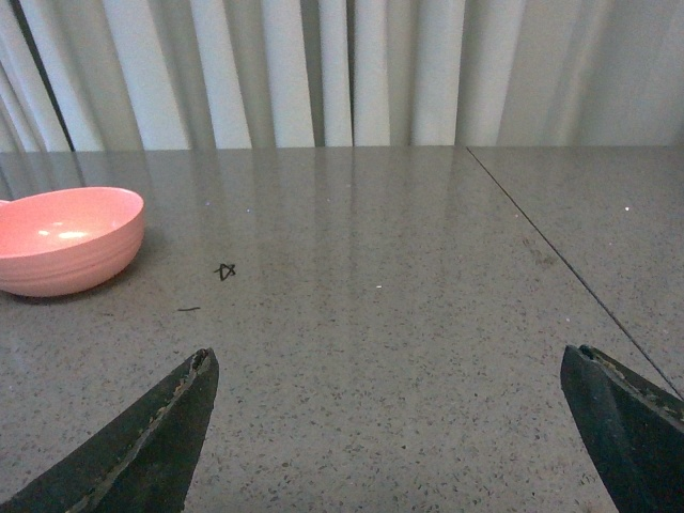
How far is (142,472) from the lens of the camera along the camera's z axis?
0.069 m

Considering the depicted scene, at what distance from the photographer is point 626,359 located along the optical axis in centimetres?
27.6

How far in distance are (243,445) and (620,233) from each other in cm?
41.3

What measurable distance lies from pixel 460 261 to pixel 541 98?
0.485 meters

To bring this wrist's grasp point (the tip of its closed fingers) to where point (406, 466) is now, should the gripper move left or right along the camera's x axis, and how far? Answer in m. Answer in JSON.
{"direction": "right", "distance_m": 0.024}

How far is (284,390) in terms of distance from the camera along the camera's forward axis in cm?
25.6

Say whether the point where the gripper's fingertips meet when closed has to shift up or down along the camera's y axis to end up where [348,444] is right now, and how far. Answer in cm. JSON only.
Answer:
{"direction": "down", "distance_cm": 7.4}

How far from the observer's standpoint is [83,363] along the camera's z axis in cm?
27.7

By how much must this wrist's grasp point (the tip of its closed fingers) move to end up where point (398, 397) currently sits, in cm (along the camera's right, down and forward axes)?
(2.5, 5.7, 15.0)

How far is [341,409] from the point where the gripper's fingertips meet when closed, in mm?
156

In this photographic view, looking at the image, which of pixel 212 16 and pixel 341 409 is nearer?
pixel 341 409

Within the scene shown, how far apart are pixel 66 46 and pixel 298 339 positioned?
654mm

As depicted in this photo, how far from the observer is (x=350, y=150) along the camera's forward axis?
693 mm

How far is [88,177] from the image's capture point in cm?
60.6

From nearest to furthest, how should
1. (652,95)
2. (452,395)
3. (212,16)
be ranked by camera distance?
1. (452,395)
2. (212,16)
3. (652,95)

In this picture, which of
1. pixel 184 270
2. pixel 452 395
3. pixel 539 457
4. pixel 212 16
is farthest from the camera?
pixel 212 16

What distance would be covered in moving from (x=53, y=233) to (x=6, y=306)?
3.58 inches

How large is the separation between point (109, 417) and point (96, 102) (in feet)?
2.119

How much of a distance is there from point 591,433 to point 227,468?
0.179 meters

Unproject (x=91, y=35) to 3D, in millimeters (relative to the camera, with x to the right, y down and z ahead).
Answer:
(-388, -349, 650)

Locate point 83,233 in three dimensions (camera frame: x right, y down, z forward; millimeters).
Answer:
(-250, -27, 408)

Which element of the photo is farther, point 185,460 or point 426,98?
point 426,98

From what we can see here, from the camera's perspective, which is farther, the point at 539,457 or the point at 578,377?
the point at 539,457

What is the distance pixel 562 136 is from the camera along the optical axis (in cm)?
74.8

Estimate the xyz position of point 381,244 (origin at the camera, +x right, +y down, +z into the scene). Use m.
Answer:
(0.037, -0.017, 0.414)

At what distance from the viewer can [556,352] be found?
28.1cm

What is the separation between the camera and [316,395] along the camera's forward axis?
0.252 m
